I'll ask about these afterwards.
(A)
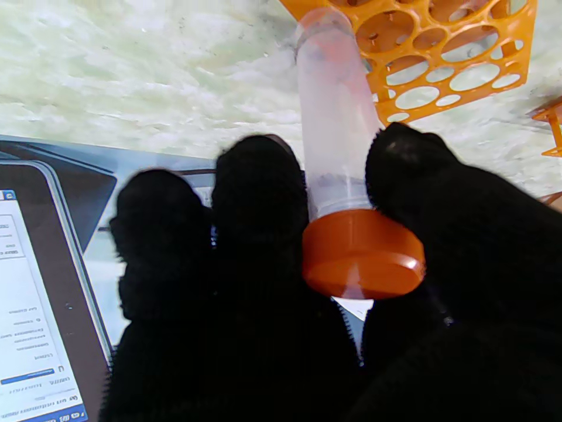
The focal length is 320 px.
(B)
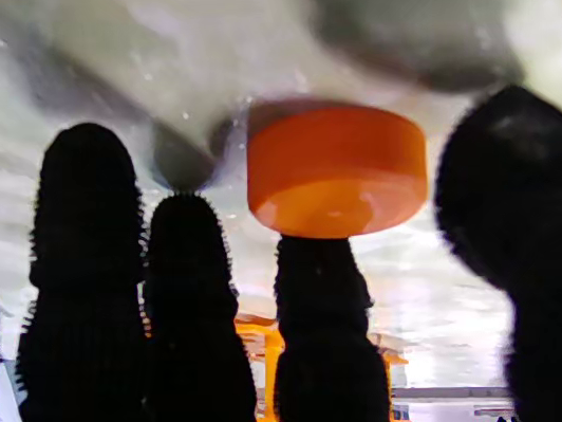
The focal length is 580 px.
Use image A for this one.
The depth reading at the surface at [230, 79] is 26.8 centimeters.
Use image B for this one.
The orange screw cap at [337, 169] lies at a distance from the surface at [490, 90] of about 2.7 centimeters.
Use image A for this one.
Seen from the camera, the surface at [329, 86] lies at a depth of 13.2 centimeters.
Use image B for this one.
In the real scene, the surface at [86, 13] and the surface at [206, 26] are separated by 1.6 centimeters, point to point.
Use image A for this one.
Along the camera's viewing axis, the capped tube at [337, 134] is 11.4 centimeters out.
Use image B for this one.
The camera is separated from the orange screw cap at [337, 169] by 9.9 centimeters.
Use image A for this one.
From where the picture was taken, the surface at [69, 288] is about 44.2 centimeters away.
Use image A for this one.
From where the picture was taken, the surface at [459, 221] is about 5.8 centimeters away.
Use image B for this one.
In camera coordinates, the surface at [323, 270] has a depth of 12.3 centimeters.
